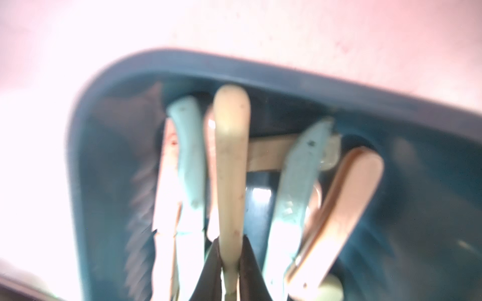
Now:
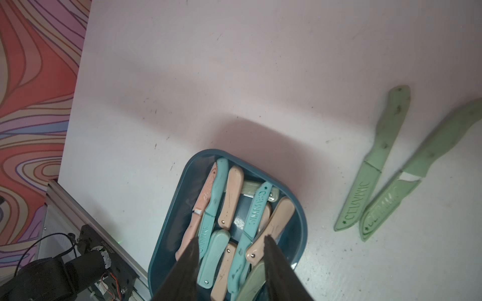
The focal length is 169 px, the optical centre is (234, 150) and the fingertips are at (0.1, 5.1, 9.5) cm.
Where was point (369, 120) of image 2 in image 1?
out of view
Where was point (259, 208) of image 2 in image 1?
[301, 192]
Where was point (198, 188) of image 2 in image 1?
[150, 186]
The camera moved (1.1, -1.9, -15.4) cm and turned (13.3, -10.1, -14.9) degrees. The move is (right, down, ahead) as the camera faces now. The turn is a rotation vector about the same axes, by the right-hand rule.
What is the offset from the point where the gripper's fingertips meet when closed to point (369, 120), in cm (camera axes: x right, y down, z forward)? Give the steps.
In image 1: out of view, so can't triangulate
Estimated depth ≈ 20.8 cm
Right of the camera ≈ 16.7 cm
Down from the camera ≈ -3.4 cm
From the fingertips = (right, down, depth) - fingertips = (16.7, -3.4, 20.8) - (0.1, 5.1, 9.5) = (16.6, -8.5, 11.3) cm
Would closing now pinch that exact spot? no
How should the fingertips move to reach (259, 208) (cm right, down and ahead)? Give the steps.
In image 1: (301, 192)
Lens distortion: small
Without the rotation = (301, 192) rotated by (-13.3, 10.1, 14.9) degrees = (326, 267)
Parallax in x = 326 - 259 = 67 px
Pixels from centre = 326 - 234 = 92 px
Depth = (focal length · move right - pixels from centre · move ahead) / parallax = (169 · 1.1 - 92 · (-15.4)) / 67 = (185.9 - (-1416.8)) / 67 = 1602.7 / 67 = 23.9 cm
Right of the camera ≈ 3.6 cm
Down from the camera ≈ 7.7 cm
From the fingertips = (right, down, depth) - fingertips = (3.6, 7.7, 23.9) - (0.1, 5.1, 9.5) = (3.5, 2.6, 14.4) cm
Would closing now pinch that exact spot? no
